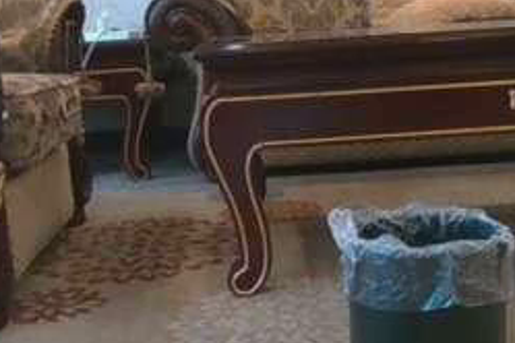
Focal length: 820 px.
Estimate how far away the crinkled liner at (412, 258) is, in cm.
106.3
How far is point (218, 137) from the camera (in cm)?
158.7
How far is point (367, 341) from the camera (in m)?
1.10
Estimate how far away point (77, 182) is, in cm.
229.7
